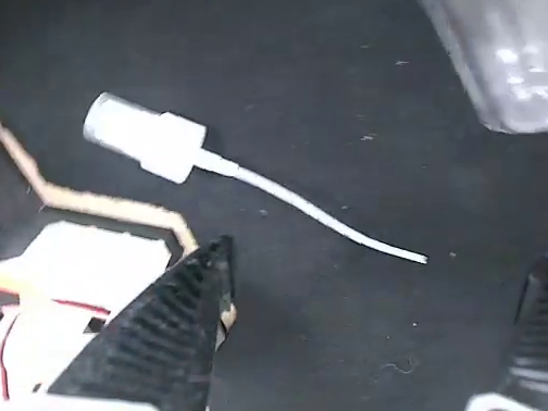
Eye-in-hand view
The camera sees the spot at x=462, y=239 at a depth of 214 mm.
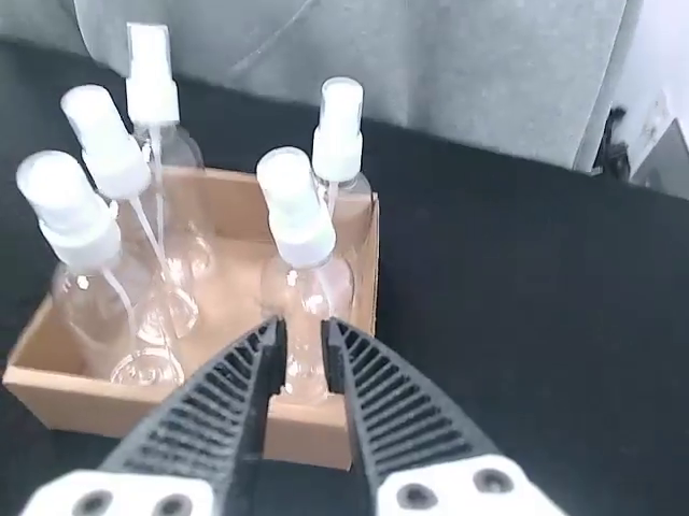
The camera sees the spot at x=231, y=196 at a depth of 315 mm.
